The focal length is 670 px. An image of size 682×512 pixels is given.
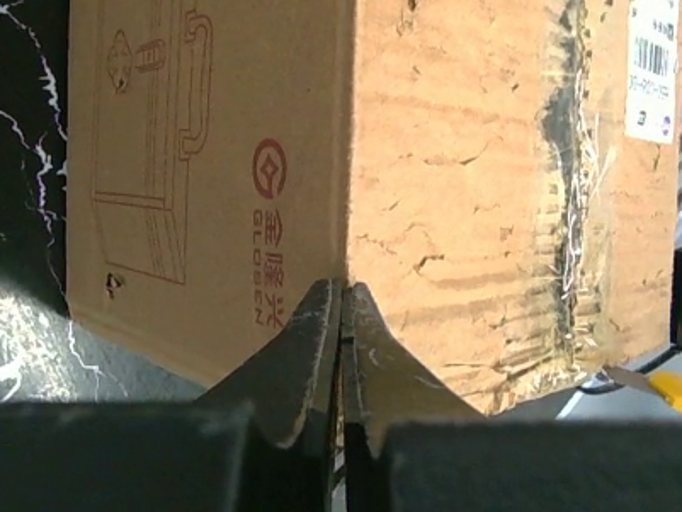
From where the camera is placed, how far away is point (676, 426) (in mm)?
34

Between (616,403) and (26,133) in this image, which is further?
(616,403)

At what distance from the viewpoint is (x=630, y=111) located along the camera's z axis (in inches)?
8.70

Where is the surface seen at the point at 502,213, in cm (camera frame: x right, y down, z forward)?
(4.3, -1.2, 17.6)

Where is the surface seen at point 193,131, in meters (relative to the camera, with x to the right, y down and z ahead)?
(-0.042, -0.035, 0.185)

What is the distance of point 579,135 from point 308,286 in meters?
0.105

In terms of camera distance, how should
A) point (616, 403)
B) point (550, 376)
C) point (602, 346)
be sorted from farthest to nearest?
point (616, 403) > point (602, 346) > point (550, 376)

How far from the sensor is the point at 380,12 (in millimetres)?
140

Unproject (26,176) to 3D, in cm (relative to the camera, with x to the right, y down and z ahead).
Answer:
(-13.0, -3.3, 27.1)

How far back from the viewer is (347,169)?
0.139 metres

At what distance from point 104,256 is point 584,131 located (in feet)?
0.563

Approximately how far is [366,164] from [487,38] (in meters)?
0.053

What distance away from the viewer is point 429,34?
0.492 feet

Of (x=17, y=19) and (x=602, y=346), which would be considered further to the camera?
(x=17, y=19)

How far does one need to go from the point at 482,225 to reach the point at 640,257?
0.320 ft

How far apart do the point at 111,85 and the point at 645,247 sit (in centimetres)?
20.1

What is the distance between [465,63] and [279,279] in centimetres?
6.9

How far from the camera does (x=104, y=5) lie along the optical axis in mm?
235

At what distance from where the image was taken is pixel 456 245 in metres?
0.164

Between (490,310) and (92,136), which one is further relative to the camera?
(92,136)

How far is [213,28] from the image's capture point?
173mm

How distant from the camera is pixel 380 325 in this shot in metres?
0.114

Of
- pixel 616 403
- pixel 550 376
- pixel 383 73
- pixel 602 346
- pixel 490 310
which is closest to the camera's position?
pixel 383 73
